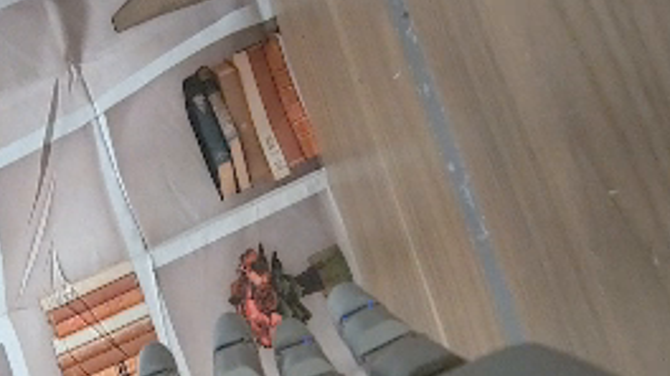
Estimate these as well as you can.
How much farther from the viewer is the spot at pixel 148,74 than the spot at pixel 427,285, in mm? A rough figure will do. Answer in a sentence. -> The spot at pixel 148,74 is farther by 194 mm.
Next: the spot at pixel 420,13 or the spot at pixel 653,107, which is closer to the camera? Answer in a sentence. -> It's the spot at pixel 653,107.
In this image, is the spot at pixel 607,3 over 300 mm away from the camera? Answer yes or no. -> No.
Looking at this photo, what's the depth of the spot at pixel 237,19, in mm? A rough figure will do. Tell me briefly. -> About 597 mm.
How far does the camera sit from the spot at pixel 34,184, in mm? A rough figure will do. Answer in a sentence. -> I'd say 547 mm.
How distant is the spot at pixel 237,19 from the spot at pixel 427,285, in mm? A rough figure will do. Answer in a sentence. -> My estimate is 338 mm.
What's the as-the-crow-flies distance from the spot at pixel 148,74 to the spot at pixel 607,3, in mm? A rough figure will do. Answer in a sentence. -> It comes to 470 mm.
